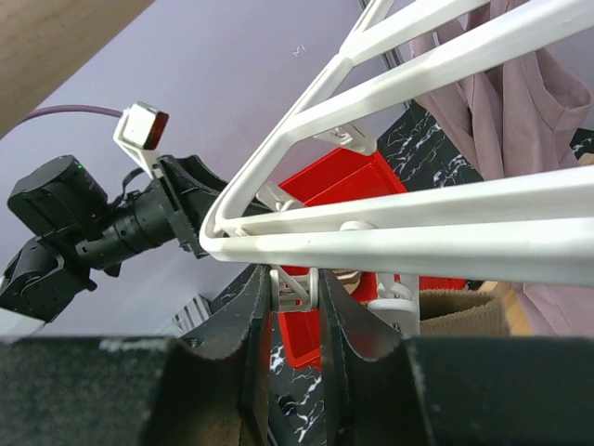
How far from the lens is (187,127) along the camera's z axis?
0.708m

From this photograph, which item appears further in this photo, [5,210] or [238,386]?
[5,210]

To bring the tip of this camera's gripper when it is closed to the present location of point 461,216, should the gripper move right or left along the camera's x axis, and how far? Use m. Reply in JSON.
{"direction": "right", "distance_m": 0.040}

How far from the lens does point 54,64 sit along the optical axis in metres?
0.074

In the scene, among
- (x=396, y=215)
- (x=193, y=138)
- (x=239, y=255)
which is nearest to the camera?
(x=396, y=215)

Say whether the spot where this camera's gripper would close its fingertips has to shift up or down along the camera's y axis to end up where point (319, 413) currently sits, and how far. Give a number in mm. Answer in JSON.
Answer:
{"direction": "down", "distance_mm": 271}

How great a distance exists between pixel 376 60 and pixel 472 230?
872mm

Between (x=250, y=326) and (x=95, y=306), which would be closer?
(x=250, y=326)

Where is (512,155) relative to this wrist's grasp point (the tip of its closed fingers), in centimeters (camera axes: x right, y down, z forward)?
(25.9, -10.6, 28.7)

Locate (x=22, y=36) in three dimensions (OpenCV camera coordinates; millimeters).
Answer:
(-53, -36, 69)

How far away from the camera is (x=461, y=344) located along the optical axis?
34 mm

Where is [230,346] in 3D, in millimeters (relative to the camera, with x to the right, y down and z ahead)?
(-14, 24, 72)

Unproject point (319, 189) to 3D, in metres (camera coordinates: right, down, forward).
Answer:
(0.045, -0.089, 0.858)

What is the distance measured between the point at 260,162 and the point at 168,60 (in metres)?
0.554

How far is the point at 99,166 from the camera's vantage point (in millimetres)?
670

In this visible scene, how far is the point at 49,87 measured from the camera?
0.250 ft

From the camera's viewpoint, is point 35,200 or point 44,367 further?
point 35,200

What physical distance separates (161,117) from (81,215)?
0.394 ft

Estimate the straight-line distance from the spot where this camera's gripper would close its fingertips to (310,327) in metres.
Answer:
0.518

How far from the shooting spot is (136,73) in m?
0.629

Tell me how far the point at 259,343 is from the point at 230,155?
0.714 metres

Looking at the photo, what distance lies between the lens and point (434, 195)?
90 mm

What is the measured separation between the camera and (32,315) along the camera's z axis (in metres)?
0.369

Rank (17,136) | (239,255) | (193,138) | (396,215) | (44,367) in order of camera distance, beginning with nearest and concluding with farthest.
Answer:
(44,367), (396,215), (239,255), (17,136), (193,138)

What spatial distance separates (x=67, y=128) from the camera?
2.035 ft

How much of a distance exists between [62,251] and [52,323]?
0.522 meters

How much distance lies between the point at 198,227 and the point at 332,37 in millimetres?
606
